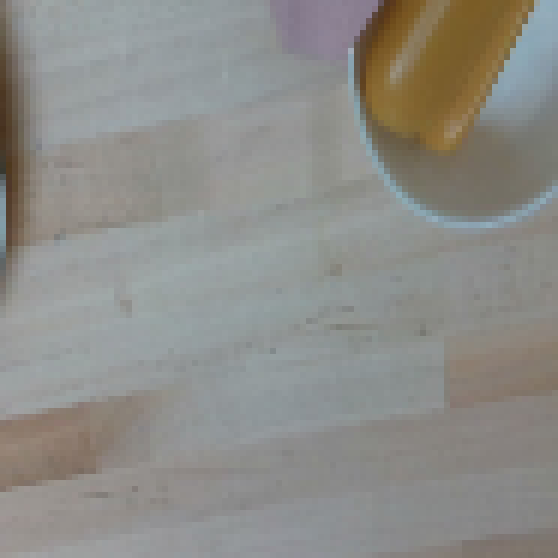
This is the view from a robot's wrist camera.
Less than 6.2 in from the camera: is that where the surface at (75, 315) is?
No

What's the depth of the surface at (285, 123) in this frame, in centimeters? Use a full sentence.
The surface at (285, 123) is at a depth of 35.0 cm.

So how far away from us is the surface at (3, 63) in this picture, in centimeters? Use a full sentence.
The camera is separated from the surface at (3, 63) by 34.9 cm.

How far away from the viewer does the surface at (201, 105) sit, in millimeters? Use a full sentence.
The surface at (201, 105) is at a depth of 349 mm.

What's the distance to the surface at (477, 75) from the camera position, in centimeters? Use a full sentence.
From the lens, the surface at (477, 75) is about 30.4 cm away.

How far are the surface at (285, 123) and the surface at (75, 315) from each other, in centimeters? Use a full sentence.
Taking depth into account, the surface at (285, 123) and the surface at (75, 315) are 13.4 cm apart.

